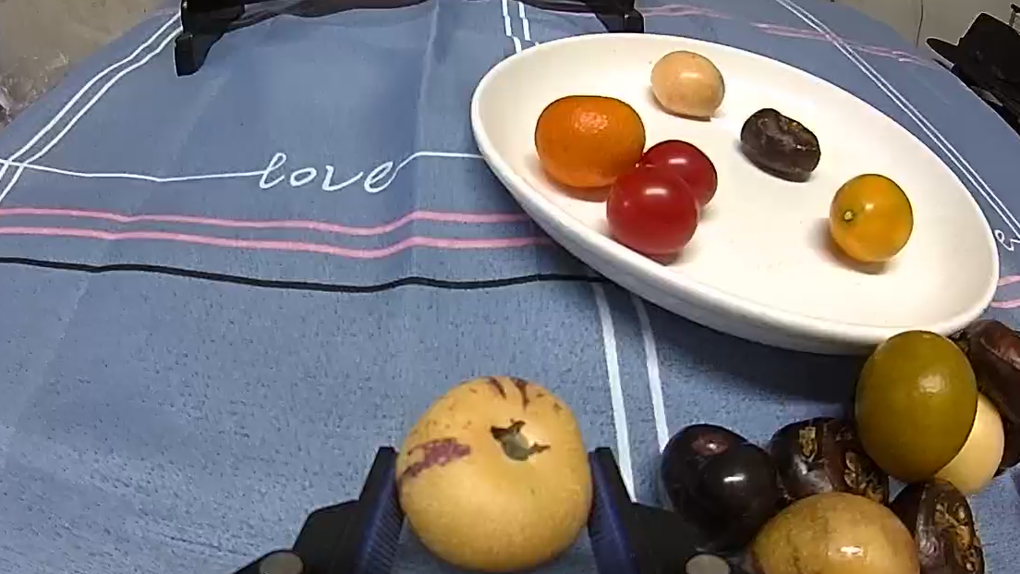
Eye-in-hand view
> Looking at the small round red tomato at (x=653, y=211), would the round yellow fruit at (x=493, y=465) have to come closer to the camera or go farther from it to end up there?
Farther
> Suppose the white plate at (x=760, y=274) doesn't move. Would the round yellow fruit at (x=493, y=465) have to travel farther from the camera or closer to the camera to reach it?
Farther
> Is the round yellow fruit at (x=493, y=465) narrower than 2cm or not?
No
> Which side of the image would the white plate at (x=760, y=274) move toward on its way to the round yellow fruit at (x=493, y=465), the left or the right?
Left
